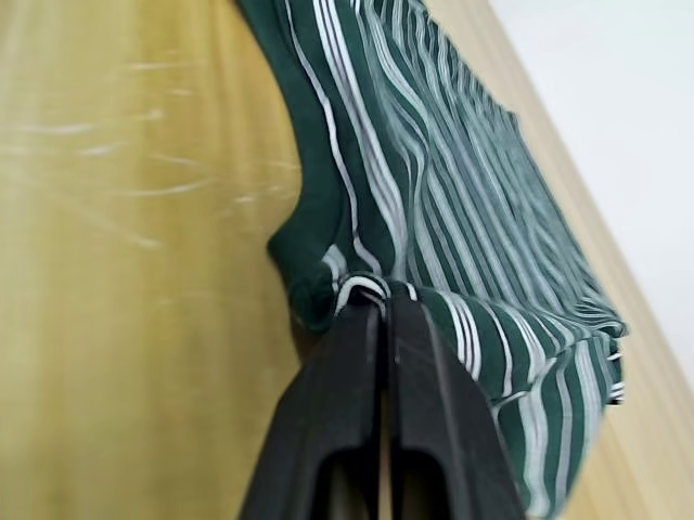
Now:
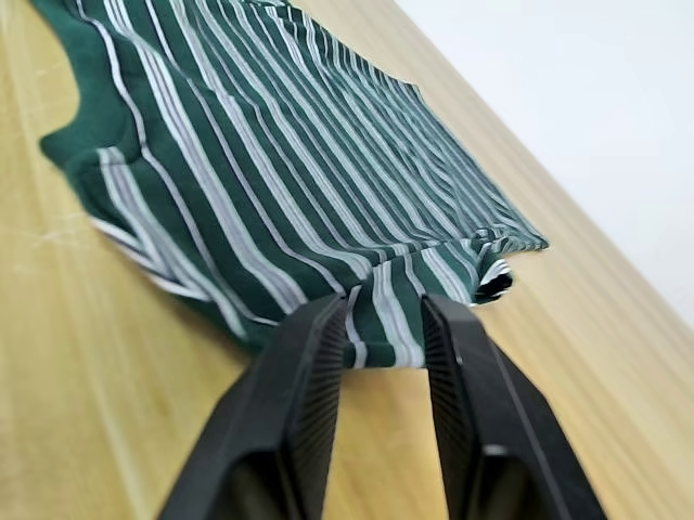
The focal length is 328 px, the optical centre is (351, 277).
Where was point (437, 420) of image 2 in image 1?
on the gripper
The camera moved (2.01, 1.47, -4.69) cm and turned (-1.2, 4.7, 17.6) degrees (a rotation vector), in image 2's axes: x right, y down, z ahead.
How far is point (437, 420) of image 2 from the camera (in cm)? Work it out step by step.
Same point in image 1: it moves with the camera, so can't triangulate
Estimated depth ~ 7.3 cm
